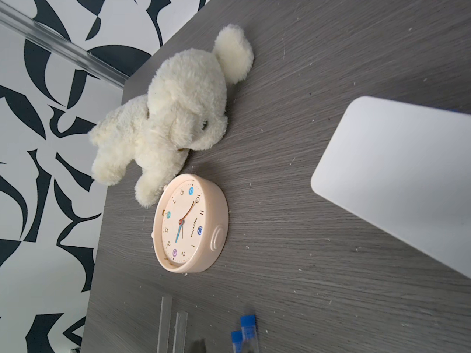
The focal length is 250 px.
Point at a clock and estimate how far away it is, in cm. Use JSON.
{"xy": [191, 223], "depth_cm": 31.2}
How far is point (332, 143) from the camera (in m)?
0.169
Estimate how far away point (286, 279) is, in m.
0.241
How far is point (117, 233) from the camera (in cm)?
56.0
